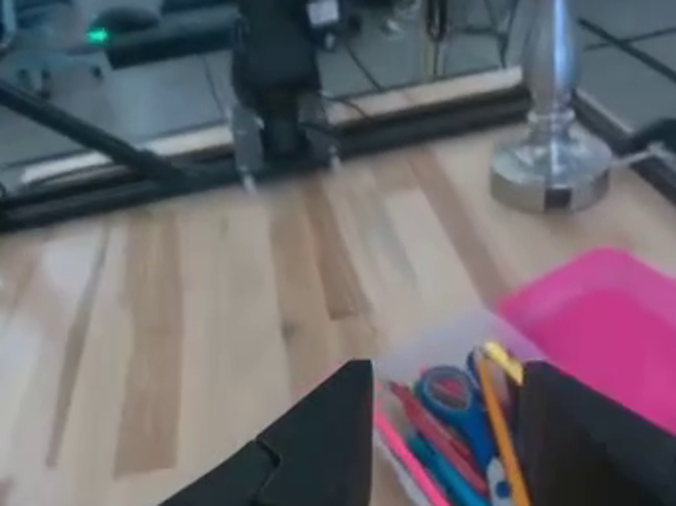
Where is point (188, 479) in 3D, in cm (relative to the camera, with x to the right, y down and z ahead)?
(-10.4, 15.9, 45.3)

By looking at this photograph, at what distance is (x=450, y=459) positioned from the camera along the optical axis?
0.405 meters

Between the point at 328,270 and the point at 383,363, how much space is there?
0.168 metres

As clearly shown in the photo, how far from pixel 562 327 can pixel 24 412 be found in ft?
1.454

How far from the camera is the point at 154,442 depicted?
48.8cm

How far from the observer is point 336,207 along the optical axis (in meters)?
0.719

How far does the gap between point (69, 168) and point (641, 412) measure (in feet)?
2.449

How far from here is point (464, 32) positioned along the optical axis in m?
3.268

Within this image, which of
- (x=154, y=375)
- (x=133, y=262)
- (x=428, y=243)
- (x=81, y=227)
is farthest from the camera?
(x=81, y=227)

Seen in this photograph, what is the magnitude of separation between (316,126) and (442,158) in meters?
0.159

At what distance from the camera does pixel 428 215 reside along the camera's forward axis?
67.3 cm

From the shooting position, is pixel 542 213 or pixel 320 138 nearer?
pixel 542 213

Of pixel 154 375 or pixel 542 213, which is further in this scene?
pixel 542 213

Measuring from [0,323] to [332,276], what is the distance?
0.326 m

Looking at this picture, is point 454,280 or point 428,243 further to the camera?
point 428,243

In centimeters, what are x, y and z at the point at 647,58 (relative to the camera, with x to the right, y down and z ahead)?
(153.3, -96.7, 308.4)

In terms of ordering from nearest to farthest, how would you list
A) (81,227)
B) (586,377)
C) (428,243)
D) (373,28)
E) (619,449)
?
1. (619,449)
2. (586,377)
3. (428,243)
4. (81,227)
5. (373,28)

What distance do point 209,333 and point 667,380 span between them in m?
0.378

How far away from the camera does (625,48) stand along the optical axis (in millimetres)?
3216

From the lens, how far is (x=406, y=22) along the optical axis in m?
3.602

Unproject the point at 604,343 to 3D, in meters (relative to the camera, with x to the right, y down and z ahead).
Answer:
(0.207, 0.070, 0.480)

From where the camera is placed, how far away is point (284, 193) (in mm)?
763

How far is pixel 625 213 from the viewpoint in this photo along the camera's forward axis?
61.7 centimetres
